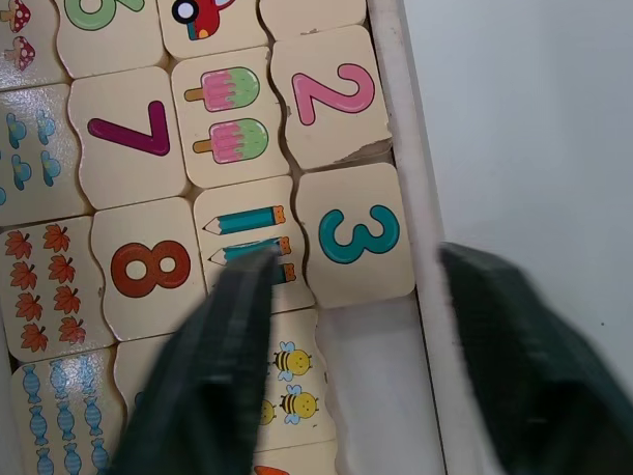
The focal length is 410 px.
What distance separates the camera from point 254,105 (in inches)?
4.27

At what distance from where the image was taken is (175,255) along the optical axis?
108mm

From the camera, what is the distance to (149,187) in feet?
0.354

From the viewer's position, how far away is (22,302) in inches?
4.28

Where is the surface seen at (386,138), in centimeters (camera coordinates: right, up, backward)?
(1.9, 2.7, -10.8)

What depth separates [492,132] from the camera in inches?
4.46

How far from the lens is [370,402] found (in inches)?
4.34

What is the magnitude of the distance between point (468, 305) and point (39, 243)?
0.365 ft

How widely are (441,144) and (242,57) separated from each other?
0.060 meters

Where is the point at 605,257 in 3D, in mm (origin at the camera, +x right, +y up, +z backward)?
(83, -6, -114)

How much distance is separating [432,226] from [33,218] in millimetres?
108

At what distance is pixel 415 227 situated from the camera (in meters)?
0.110

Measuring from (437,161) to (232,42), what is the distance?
0.065 m

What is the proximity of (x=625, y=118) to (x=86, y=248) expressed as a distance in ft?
0.511

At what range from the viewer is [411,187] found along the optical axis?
0.111m

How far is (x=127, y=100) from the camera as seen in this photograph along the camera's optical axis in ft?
0.355

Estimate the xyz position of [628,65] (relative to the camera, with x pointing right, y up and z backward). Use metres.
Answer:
(0.091, 0.050, -0.114)

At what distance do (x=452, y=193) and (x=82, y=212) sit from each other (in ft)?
0.332
